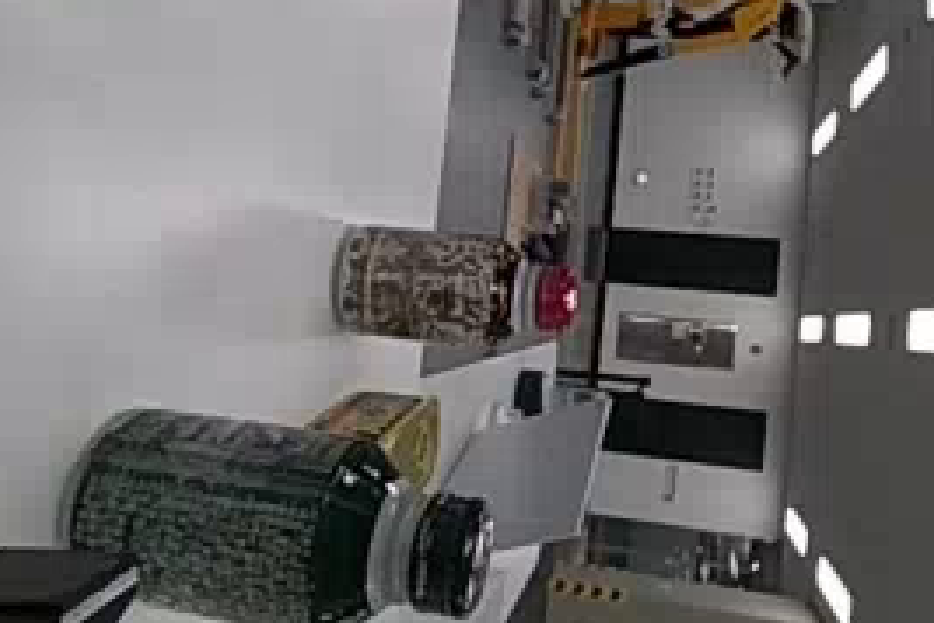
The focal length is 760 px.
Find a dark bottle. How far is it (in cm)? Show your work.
Location: (229, 519)
Opposite edges: (70, 502), (486, 557)
Apparent size = √((486 - 70)² + (557 - 502)²) = 420 px
Actual size ≈ 13.8 cm
Distance = focal length · actual size / apparent size = 760 · 13.8 / 420 = 25.0 cm
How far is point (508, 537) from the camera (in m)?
0.900
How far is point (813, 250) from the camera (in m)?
9.387
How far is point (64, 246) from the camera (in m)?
0.240
